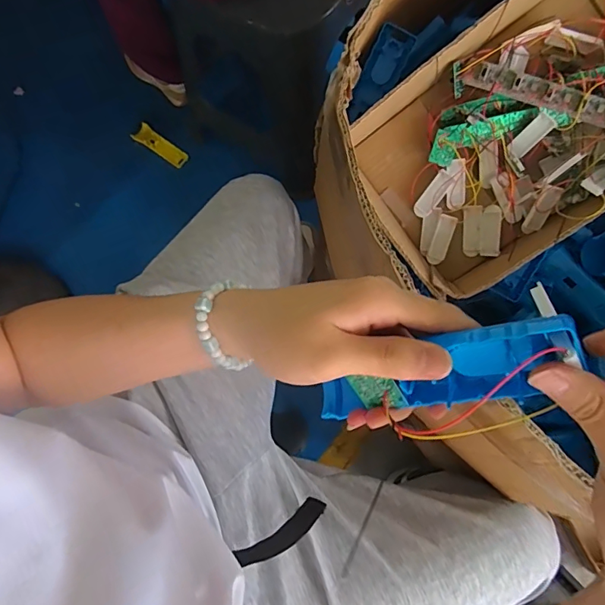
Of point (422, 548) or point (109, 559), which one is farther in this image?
point (422, 548)

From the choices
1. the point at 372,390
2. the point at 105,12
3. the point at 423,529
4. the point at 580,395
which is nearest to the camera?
the point at 580,395

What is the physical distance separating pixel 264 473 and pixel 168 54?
1.05 m

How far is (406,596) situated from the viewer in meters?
0.47

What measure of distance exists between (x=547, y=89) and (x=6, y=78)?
4.364 ft

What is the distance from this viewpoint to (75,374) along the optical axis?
33.8 centimetres

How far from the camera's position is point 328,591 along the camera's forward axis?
0.45 m

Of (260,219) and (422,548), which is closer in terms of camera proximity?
(422,548)

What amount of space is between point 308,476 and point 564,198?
420mm

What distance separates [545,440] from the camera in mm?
330

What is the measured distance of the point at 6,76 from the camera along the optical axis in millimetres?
1222

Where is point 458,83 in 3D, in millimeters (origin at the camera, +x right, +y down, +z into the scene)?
(162, -228, 466)

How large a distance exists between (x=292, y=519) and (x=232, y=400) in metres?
0.14

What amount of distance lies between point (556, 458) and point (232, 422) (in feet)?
1.02

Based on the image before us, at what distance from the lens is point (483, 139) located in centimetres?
48.2

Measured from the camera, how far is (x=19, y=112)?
124.4 centimetres

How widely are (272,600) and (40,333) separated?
12.85 inches

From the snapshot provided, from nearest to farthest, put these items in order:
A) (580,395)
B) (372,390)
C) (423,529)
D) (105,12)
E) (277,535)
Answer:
1. (580,395)
2. (372,390)
3. (277,535)
4. (423,529)
5. (105,12)

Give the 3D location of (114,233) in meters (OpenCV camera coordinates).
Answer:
(-0.485, -0.181, 1.227)

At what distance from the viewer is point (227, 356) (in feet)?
0.96

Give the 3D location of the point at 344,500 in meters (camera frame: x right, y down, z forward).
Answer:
(0.050, 0.229, 0.546)

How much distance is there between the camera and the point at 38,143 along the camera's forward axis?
4.132 feet

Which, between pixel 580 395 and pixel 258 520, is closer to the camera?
pixel 580 395
